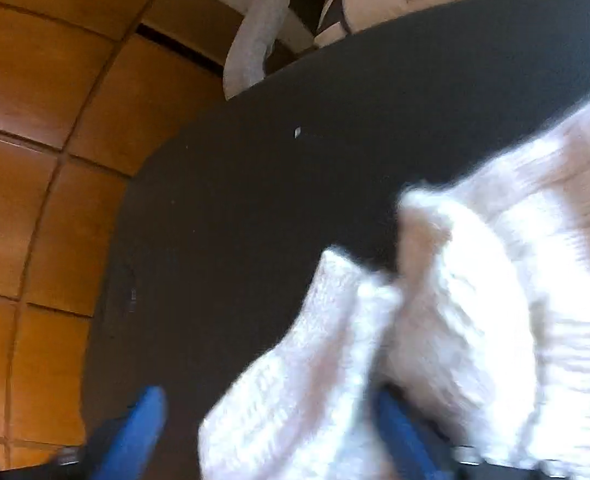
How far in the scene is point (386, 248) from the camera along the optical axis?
171 mm

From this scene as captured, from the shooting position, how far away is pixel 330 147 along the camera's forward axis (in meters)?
0.229

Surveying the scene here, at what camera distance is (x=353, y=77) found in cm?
23.5

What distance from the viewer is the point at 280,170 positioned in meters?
0.264

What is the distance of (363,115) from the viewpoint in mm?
214

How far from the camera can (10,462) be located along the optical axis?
0.477m

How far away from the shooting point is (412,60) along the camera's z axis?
197 mm
